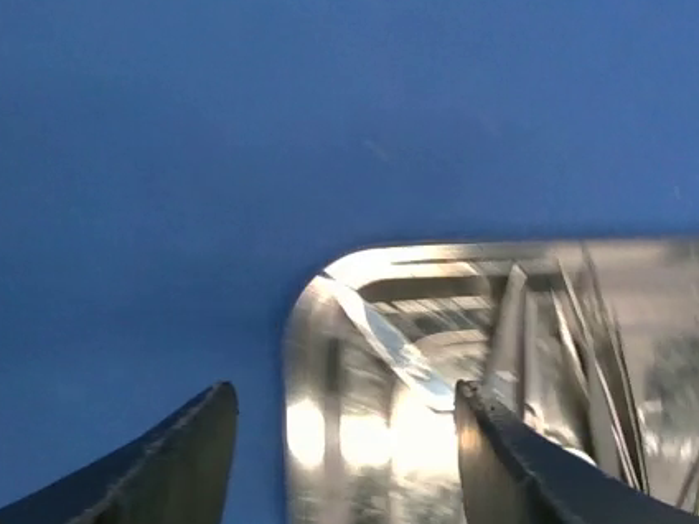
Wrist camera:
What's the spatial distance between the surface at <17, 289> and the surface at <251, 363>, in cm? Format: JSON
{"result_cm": 7.4}
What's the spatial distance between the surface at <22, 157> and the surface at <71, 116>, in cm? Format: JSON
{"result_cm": 1.8}
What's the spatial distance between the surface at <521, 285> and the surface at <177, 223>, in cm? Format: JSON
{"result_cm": 12.3}
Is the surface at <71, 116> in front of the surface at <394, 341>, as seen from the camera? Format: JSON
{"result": true}
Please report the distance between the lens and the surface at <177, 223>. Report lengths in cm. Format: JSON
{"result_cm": 20.4}
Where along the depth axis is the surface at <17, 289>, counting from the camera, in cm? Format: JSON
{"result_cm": 19.4}
